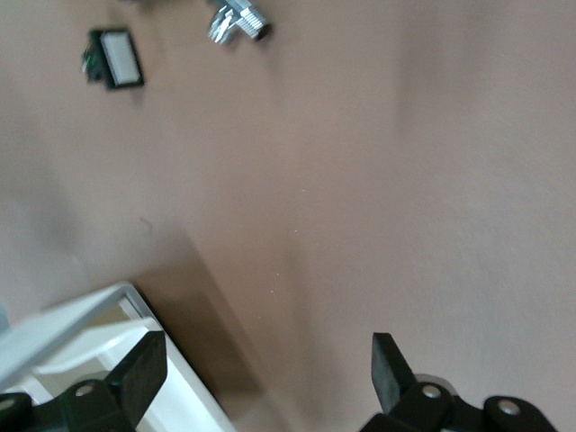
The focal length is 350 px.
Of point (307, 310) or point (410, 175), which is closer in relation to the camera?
point (410, 175)

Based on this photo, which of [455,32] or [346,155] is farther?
[346,155]

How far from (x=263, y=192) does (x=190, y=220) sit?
4.15 inches

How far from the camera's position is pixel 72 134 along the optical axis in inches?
15.88

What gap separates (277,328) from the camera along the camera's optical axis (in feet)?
1.30

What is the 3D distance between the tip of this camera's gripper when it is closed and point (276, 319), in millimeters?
232

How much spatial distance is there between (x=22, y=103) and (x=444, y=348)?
540 mm

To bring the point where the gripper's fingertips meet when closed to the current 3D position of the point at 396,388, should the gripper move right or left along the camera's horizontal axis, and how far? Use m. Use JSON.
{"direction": "right", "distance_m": 0.046}

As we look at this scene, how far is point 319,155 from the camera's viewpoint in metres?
0.28

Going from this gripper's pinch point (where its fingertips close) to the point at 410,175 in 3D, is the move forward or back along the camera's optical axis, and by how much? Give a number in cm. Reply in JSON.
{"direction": "forward", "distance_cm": 9.7}

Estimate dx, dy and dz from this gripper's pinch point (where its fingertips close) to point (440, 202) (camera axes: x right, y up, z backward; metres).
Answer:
(0.122, 0.076, -0.095)

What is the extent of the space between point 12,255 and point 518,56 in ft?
2.49

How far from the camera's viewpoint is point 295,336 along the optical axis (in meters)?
0.39

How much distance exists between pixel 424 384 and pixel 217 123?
26.9cm

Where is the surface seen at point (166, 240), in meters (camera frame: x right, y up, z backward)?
(-0.147, -0.025, -0.413)

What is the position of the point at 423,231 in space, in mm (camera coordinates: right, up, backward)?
(105, -9, -275)

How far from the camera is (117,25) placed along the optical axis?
314mm

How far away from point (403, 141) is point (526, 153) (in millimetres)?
78

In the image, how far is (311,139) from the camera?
0.923 feet

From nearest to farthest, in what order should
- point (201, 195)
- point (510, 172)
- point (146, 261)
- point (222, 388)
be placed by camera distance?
point (510, 172)
point (201, 195)
point (146, 261)
point (222, 388)

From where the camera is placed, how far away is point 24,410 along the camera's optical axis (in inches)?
3.81

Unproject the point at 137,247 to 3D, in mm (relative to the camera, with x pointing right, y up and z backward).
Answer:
(-196, -36, -444)

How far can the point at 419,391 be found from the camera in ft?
0.35

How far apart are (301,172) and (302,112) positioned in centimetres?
5.0

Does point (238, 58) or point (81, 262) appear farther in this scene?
point (81, 262)

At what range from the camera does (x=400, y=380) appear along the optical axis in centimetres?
11.5

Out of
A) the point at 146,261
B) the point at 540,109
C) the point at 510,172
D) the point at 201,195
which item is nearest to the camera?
the point at 540,109
